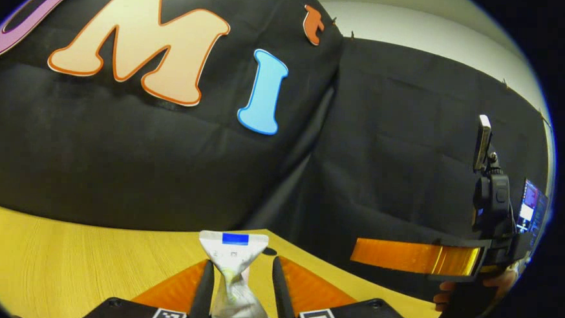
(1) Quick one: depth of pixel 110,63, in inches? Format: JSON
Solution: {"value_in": 9.6}
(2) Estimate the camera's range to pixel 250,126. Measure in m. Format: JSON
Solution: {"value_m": 0.557}
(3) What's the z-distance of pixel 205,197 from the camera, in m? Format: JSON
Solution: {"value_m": 0.493}
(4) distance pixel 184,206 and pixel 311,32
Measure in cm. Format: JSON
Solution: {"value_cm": 90.1}
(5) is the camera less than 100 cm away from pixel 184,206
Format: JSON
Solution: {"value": true}
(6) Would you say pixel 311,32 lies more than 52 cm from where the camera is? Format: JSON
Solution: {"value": true}
